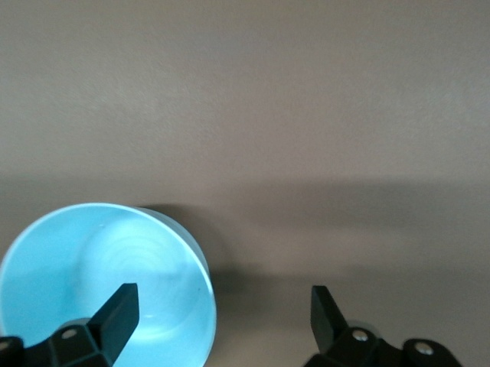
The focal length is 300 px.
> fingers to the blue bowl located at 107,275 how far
roughly 3.5 inches
